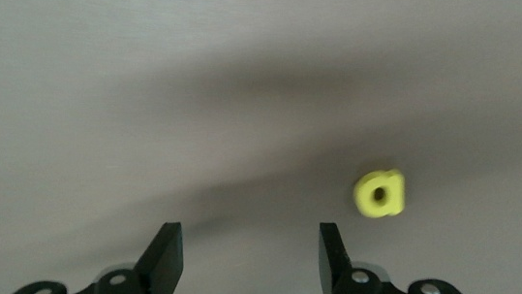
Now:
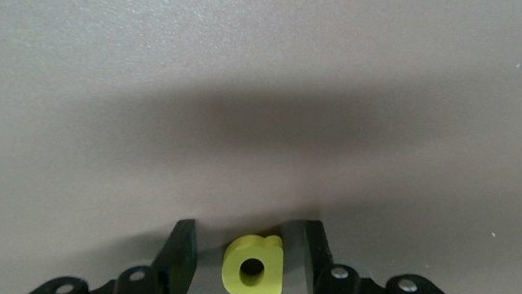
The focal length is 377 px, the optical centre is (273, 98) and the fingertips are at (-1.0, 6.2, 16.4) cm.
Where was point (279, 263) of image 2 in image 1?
[399, 188]
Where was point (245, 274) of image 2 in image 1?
[374, 199]
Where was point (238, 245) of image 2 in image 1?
[369, 179]
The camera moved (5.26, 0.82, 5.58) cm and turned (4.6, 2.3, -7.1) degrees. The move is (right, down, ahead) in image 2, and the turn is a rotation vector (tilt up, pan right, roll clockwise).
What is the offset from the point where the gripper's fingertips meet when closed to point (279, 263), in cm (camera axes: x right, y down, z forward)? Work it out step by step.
In image 1: (399, 188)
Lens distortion: small
With the camera's turn undone = (399, 188) rotated by (-4.6, -2.3, 7.1) degrees = (371, 234)
Disparity in x = 371 - 279 = 92 px
Pixels from centre = 371 - 273 = 98 px
Depth = (focal length * move right - pixels from centre * move ahead) / disparity = (377 * 5.26 - 98 * 5.58) / 92 = (1983.02 - 546.84) / 92 = 1436.18 / 92 = 15.6 cm
Right of the camera = (x - centre x) * depth / focal length = (279 - 273) * 15.6 / 377 = 0.2 cm
Down from the camera = (y - centre y) * depth / focal length = (263 - 98) * 15.6 / 377 = 6.8 cm
From the fingertips = (right, down, depth) - fingertips = (0.2, 6.8, 15.6) - (-1.0, 6.2, 16.4) = (1.2, 0.6, -0.8) cm
Between the fingers? yes
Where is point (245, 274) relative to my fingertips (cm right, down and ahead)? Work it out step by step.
In image 1: (374, 199)
Lens distortion: small
With the camera's turn undone = (374, 199) rotated by (-4.6, -2.3, 7.1) degrees = (345, 242)
Disparity in x = 345 - 245 = 100 px
Pixels from centre = 345 - 273 = 72 px
Depth = (focal length * move right - pixels from centre * move ahead) / disparity = (377 * 5.26 - 72 * 5.58) / 100 = (1983.02 - 401.76) / 100 = 1581.26 / 100 = 15.8 cm
Right of the camera = (x - centre x) * depth / focal length = (245 - 273) * 15.8 / 377 = -1.2 cm
Down from the camera = (y - centre y) * depth / focal length = (274 - 98) * 15.8 / 377 = 7.4 cm
From the fingertips = (right, down, depth) - fingertips = (-1.2, 7.4, 15.8) - (-1.0, 6.2, 16.4) = (-0.2, 1.2, -0.6) cm
Between the fingers? maybe
